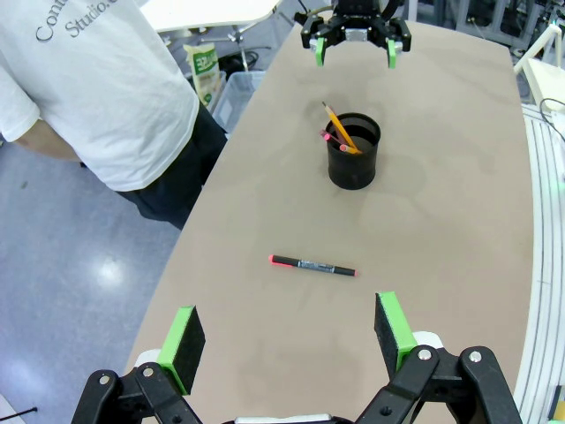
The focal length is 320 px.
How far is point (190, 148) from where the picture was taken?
83.4 cm

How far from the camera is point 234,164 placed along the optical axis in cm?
59.4

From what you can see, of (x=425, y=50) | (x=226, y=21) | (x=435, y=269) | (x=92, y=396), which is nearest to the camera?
(x=92, y=396)

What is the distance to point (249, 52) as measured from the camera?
7.248 ft

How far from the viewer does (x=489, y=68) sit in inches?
23.97

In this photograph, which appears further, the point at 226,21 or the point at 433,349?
the point at 226,21

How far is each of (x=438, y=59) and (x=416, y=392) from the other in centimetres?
78.3

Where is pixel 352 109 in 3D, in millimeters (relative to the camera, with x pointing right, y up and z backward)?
(139, 218, -608)

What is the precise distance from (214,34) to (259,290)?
2.768 m

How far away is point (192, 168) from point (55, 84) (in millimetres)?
456

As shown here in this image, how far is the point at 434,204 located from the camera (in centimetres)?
49.3

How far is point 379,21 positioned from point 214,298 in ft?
1.597

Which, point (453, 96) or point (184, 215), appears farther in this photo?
point (184, 215)

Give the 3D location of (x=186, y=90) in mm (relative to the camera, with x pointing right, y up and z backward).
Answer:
(-250, 329, -759)

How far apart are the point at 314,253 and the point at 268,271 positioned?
76 mm

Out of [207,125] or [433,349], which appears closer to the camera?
[433,349]

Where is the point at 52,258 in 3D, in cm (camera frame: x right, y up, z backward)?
(-157.3, -27.6, -177.5)

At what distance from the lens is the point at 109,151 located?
25.62 inches

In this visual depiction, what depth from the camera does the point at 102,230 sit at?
178.5cm

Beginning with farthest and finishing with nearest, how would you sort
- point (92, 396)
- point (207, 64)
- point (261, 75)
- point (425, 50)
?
1. point (261, 75)
2. point (207, 64)
3. point (425, 50)
4. point (92, 396)

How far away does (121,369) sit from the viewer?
4.576 feet

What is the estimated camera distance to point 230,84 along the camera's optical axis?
1.919m

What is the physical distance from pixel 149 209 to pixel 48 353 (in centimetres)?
151.4
